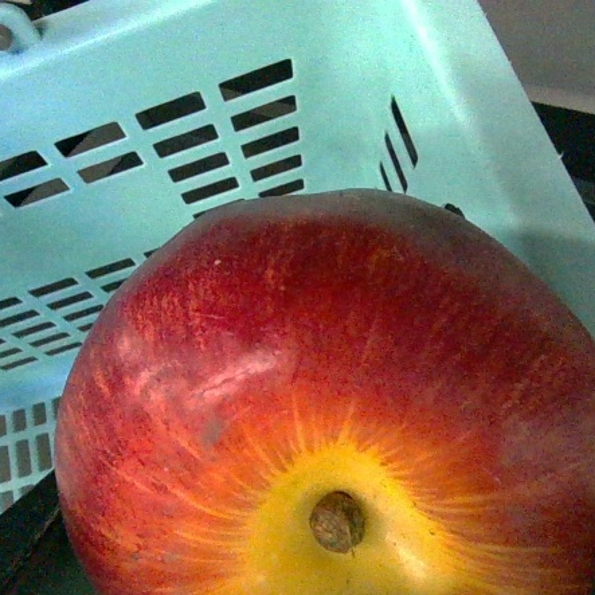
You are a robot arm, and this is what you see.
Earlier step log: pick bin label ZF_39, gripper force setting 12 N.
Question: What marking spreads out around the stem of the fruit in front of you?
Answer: yellow-orange streaks

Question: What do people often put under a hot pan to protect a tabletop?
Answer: a trivet

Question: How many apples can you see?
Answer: You can see one apple.

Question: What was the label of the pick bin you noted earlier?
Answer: ZF_39

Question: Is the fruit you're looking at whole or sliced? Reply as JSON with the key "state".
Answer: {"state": "whole"}

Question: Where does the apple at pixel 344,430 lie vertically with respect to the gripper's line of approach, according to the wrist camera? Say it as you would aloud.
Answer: one inch up

